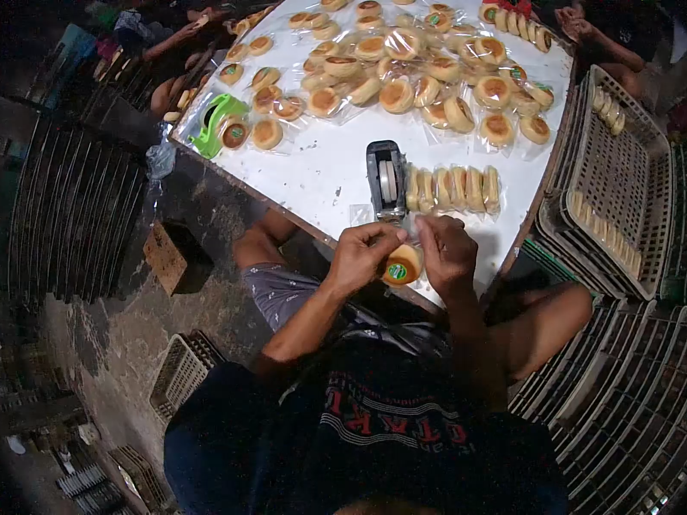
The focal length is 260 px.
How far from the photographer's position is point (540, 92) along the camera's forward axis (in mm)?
420

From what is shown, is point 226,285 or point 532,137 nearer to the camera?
point 532,137

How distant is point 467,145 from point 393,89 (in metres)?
0.225

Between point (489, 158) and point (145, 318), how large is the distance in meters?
1.508

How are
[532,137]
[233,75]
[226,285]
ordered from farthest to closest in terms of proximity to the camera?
[226,285] > [233,75] > [532,137]

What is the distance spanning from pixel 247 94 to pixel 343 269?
68.5 centimetres

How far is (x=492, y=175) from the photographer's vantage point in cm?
45.4

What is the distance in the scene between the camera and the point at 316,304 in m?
0.358

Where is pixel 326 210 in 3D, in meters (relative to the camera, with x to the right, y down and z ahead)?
(-0.039, -0.111, 0.612)

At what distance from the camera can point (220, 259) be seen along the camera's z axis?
38.99 inches

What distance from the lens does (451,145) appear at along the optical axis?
55.7cm

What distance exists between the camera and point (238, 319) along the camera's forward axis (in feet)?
3.090

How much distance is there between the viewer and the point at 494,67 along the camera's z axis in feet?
1.487

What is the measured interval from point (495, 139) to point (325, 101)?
1.397 feet

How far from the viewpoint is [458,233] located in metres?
0.324

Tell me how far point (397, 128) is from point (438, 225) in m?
0.375

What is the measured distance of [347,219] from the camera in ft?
1.971

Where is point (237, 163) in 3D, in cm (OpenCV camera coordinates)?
(-30.5, -27.0, 68.1)

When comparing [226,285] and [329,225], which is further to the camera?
[226,285]

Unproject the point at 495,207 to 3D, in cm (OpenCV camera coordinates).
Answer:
(30.8, -10.3, 46.6)

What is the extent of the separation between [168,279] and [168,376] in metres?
0.482

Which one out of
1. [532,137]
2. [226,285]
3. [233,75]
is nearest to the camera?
[532,137]
